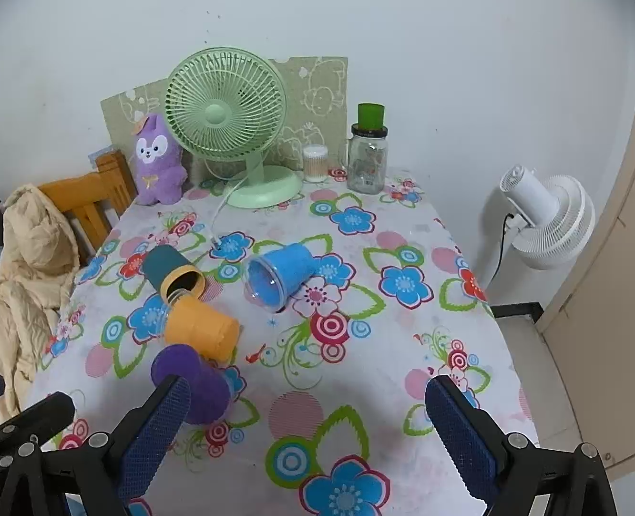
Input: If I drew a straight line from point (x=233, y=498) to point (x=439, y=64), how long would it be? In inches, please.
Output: ~33.3 in
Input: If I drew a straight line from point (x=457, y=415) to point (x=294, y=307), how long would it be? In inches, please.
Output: ~12.3 in
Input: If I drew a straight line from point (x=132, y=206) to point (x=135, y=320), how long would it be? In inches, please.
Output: ~15.8 in
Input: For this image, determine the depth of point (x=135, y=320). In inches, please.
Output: ~14.4 in
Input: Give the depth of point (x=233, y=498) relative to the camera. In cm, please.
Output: ~19.9 cm
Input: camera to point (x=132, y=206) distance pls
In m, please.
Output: ~0.631 m
